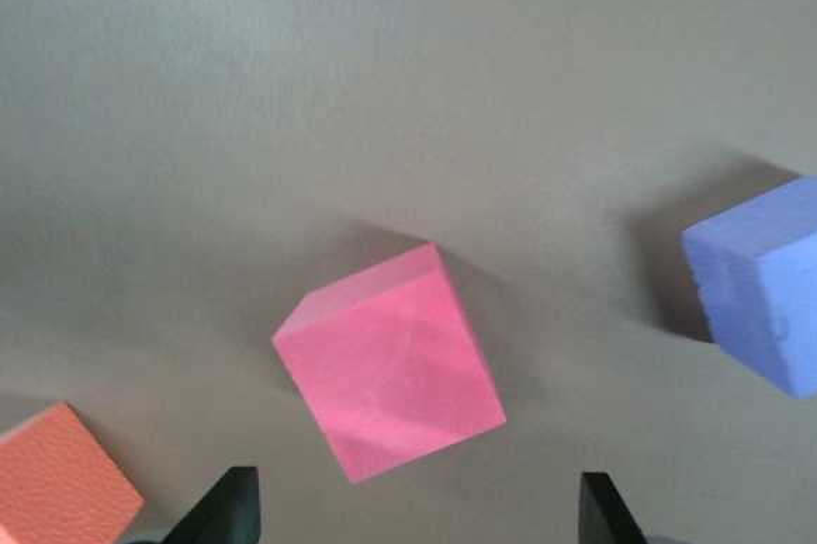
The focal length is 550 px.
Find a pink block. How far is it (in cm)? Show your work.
Location: (380, 350)
Edges: (306, 400), (471, 331)
Size in the image = sqrt((471 - 306)^2 + (400 - 331)^2) = 179 px
Physical size: about 6.0 cm
Depth = focal length * physical size / size in the image = 550 * 6.0 / 179 = 18.4 cm
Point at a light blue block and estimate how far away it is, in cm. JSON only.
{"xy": [795, 269], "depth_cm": 18.2}
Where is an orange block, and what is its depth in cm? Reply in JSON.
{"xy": [71, 503], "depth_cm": 21.8}
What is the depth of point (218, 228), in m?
0.23
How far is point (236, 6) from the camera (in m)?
0.21
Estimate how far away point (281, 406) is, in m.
0.25
